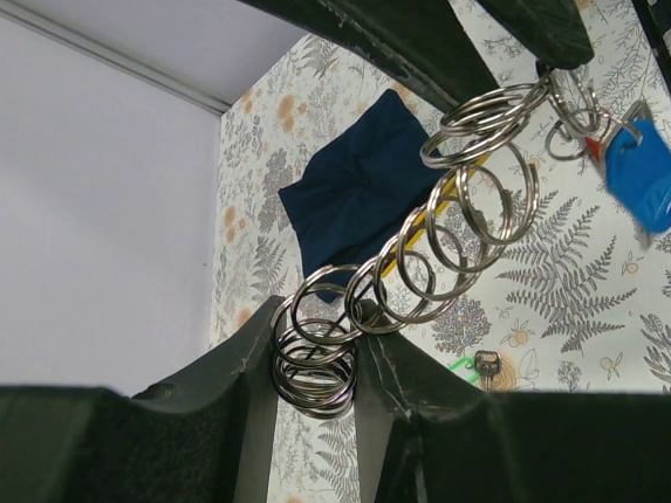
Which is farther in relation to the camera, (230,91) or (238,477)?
(230,91)

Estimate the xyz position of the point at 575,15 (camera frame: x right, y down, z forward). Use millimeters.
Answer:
(48, -48, 92)

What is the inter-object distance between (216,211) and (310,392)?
31.92 inches

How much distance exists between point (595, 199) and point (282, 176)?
18.59 inches

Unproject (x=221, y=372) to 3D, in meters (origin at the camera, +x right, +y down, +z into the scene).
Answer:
(-0.021, 0.022, 0.083)

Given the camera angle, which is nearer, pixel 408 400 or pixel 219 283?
pixel 408 400

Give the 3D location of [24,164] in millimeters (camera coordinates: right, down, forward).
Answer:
(-485, -136, 692)

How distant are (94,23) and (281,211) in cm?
49.1

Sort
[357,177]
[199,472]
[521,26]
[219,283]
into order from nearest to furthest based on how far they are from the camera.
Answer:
[199,472], [521,26], [357,177], [219,283]

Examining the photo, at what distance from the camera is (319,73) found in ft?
2.347

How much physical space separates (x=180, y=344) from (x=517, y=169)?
61.1cm

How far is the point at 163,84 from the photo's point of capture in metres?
0.909

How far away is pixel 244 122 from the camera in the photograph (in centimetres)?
87.8

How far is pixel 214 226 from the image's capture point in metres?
0.869

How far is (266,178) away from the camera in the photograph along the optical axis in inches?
30.14

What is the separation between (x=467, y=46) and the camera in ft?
0.394

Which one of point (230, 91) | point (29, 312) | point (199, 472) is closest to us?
point (199, 472)

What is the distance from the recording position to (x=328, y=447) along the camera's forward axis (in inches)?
20.55

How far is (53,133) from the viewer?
0.737 meters

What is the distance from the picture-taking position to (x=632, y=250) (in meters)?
0.340

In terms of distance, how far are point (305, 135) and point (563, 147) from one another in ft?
1.336

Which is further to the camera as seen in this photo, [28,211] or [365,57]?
[28,211]
